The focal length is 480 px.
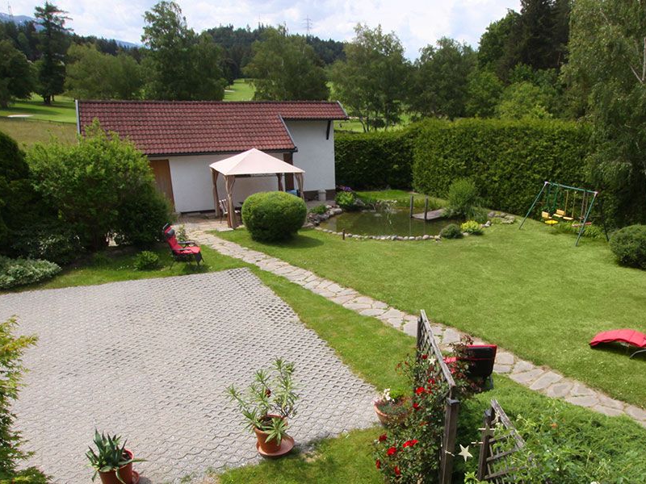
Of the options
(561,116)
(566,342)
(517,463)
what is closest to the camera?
(517,463)

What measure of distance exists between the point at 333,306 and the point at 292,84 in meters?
34.8

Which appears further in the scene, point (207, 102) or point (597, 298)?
point (207, 102)

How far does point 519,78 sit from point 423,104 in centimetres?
791

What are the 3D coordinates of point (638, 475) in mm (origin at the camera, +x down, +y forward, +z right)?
(1550, 2880, 2077)

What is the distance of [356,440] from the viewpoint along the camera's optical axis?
5405 mm

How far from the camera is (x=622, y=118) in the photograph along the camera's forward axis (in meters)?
11.0

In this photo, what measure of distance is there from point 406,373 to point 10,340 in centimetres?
335

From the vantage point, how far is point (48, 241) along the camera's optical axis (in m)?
12.0

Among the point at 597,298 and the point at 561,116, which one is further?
the point at 561,116

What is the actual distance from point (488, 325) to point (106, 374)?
5815mm

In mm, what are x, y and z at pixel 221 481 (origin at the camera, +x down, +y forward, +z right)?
(2348, 4985, -947)

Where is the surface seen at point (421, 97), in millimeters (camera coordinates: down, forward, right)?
(-11801, 38537, 8184)

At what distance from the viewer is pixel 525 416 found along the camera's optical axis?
12.5 ft

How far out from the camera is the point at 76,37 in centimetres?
8175

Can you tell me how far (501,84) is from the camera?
36265mm

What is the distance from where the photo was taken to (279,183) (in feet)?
55.9

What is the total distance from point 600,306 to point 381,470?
20.4ft

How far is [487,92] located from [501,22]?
17.4 m

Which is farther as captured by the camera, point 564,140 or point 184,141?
point 184,141

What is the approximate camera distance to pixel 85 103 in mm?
17512

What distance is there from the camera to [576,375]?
6.22 m

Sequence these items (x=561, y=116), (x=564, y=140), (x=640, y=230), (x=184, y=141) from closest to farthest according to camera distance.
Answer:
(x=640, y=230) → (x=564, y=140) → (x=184, y=141) → (x=561, y=116)
